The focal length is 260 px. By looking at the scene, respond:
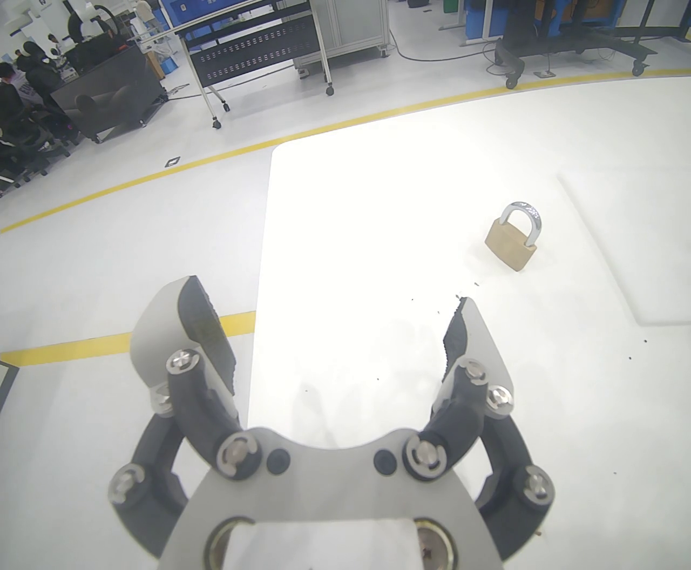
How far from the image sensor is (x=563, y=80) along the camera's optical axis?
169.6 centimetres

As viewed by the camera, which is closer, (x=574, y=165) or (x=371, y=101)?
(x=574, y=165)

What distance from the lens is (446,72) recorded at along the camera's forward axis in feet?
6.968

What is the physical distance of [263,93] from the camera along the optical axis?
265.8cm

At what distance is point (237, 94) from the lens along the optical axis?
2.829 meters

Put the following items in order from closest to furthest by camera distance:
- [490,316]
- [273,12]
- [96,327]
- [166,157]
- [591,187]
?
[490,316]
[591,187]
[96,327]
[273,12]
[166,157]

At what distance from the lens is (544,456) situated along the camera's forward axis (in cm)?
16.8

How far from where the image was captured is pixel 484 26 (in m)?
2.285

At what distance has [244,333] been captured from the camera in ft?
3.475

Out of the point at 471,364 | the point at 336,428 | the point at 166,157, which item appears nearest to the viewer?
the point at 471,364

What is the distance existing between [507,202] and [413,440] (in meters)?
0.323

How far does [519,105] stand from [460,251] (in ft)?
1.071

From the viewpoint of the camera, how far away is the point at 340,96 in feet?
7.299

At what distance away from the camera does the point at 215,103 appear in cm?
276.9

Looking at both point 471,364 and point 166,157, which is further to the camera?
point 166,157

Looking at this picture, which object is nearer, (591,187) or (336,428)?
(336,428)

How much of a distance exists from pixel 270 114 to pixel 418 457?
9.255 ft

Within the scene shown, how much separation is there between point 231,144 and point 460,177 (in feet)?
7.569

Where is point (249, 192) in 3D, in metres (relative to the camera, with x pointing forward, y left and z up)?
(1.657, 0.551, 0.601)

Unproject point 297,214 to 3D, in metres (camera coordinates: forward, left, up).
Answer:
(0.350, 0.051, 0.096)

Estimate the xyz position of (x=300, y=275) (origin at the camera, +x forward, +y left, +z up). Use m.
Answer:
(0.295, 0.039, 0.012)

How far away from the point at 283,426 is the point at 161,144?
318.8 centimetres

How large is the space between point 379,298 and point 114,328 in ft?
4.985
